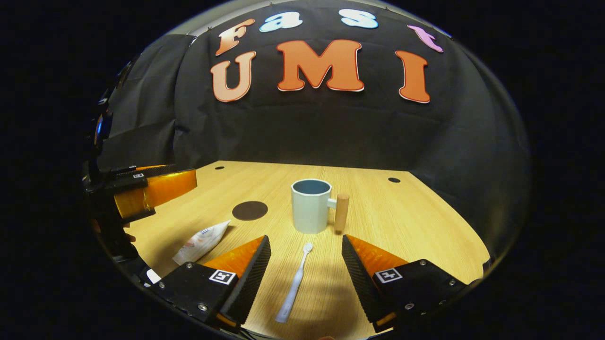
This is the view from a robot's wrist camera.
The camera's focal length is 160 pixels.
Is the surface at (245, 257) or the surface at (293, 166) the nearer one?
surface at (245, 257)
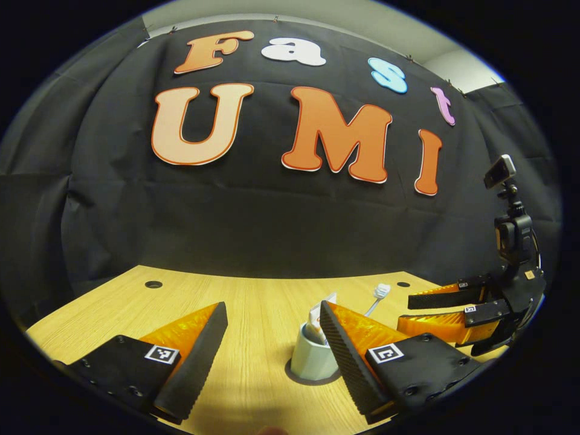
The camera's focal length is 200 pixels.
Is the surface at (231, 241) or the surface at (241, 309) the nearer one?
surface at (241, 309)
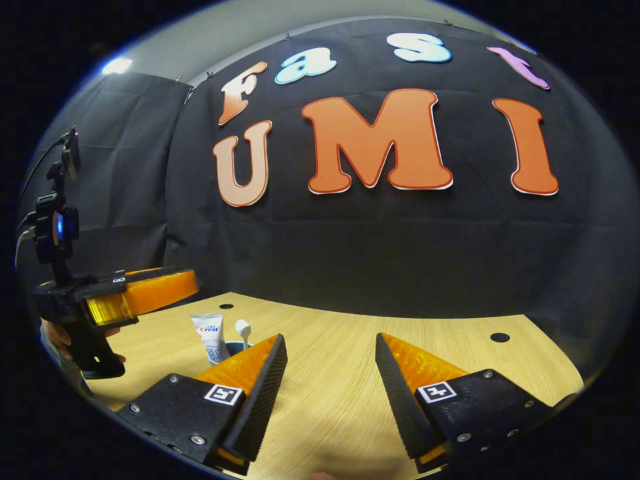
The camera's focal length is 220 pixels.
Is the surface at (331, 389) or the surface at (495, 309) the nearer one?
surface at (331, 389)
